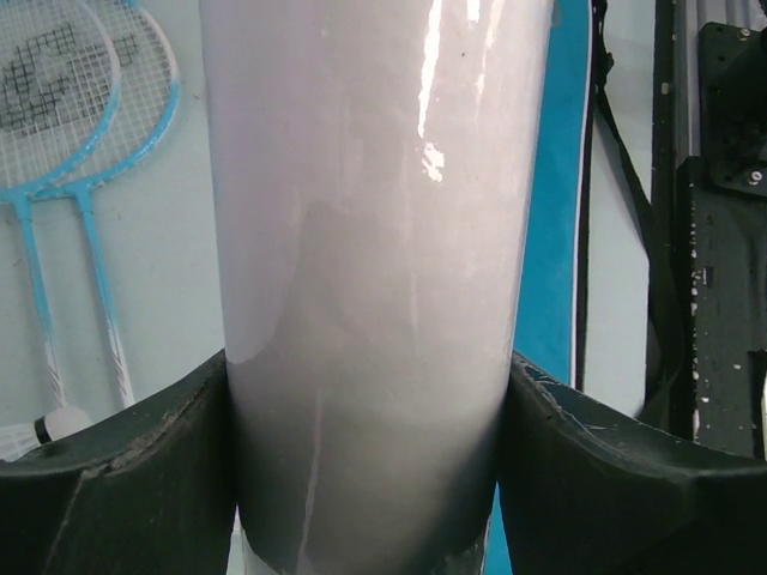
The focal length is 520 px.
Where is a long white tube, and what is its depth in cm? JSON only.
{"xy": [374, 95], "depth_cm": 7.6}
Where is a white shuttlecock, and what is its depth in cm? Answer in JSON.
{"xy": [0, 443], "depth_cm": 28.3}
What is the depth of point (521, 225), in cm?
9.7
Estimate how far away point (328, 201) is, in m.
0.081
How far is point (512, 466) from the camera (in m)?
0.115
